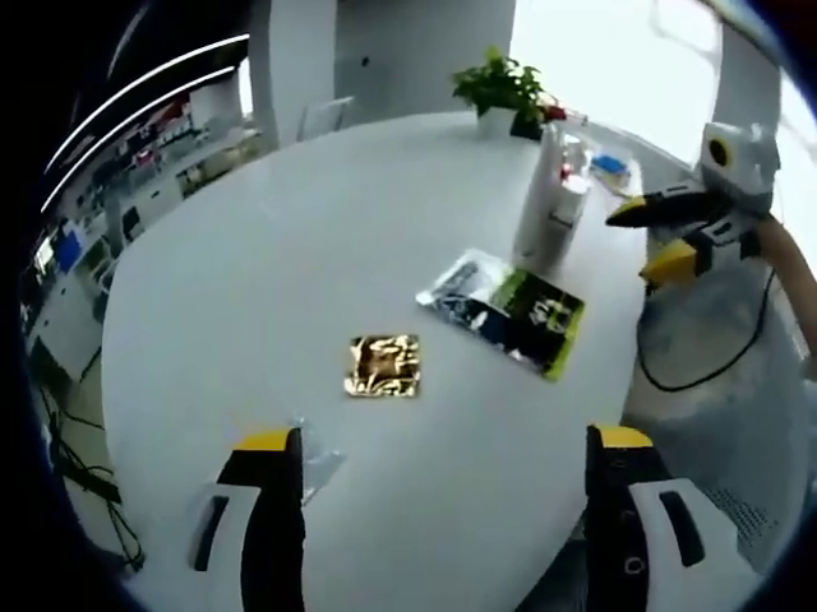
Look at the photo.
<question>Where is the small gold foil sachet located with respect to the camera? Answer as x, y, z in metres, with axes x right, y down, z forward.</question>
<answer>(-0.045, 0.045, 0.230)</answer>
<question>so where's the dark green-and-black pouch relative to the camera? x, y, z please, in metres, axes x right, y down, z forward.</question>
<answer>(0.075, -0.003, 0.272)</answer>
